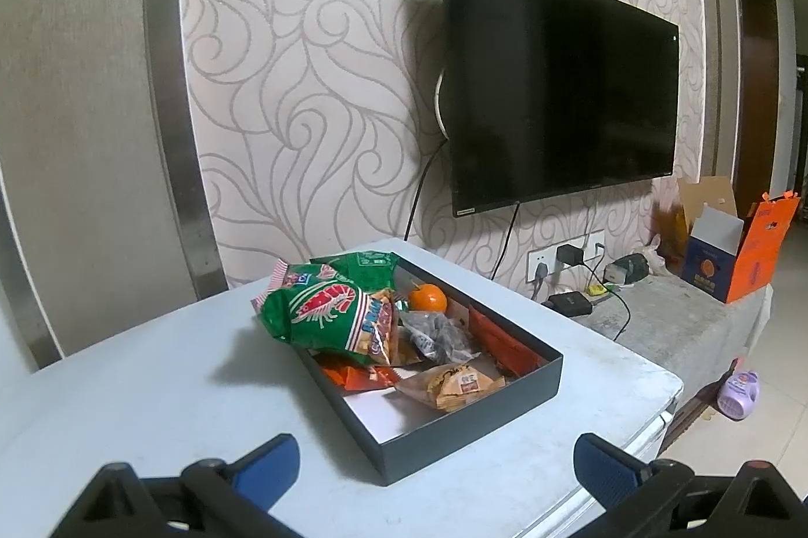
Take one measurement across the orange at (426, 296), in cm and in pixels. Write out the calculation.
Physical size: about 3.9 cm
Edges: (409, 296), (446, 298)
Size in the image = sqrt((446 - 409)^2 + (298 - 296)^2) = 37 px
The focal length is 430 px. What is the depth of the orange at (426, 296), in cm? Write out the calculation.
Distance from the camera = focal length * physical size / size in the image = 430 * 3.9 / 37 = 45.3 cm
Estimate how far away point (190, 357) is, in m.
0.441
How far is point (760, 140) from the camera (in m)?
2.059
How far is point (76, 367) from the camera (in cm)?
43.3
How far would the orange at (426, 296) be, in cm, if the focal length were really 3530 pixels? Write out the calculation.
Distance from the camera = focal length * physical size / size in the image = 3530 * 3.9 / 37 = 372.1 cm
